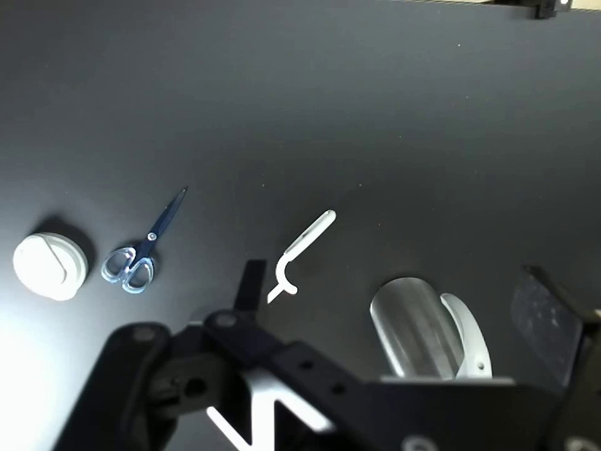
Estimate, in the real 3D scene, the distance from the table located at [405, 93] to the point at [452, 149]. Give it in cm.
Approximately 9.2 cm.
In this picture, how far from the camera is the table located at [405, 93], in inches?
Around 20.8 in.
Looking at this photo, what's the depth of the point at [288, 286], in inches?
Estimated at 24.4 in.
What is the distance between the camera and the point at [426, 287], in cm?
Approximately 61.5 cm.
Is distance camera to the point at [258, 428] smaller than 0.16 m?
yes
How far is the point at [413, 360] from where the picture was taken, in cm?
It's roughly 51.8 cm from the lens.
